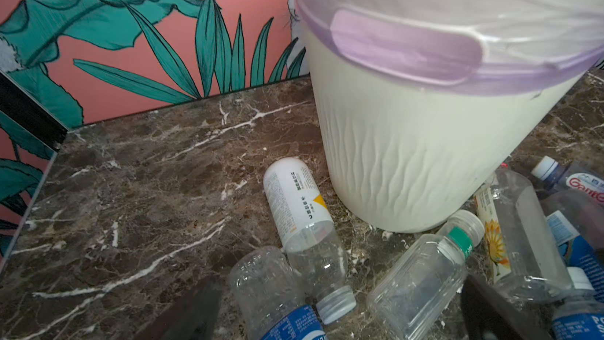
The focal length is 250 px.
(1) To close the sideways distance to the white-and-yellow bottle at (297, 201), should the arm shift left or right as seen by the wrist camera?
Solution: Left.
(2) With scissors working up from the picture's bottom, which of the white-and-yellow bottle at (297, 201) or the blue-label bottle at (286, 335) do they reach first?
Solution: The blue-label bottle.
